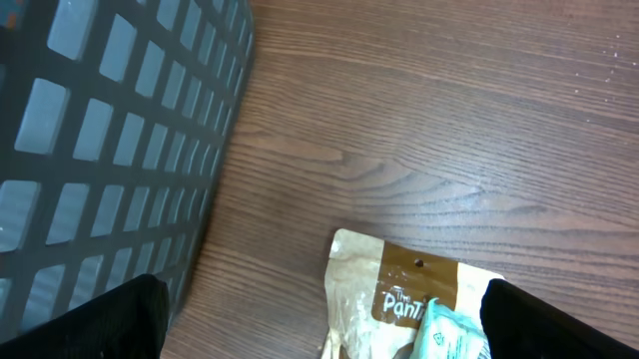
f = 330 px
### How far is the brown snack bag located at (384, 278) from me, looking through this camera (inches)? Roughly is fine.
11 in

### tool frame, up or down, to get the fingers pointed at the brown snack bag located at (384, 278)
Down

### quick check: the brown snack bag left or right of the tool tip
Right

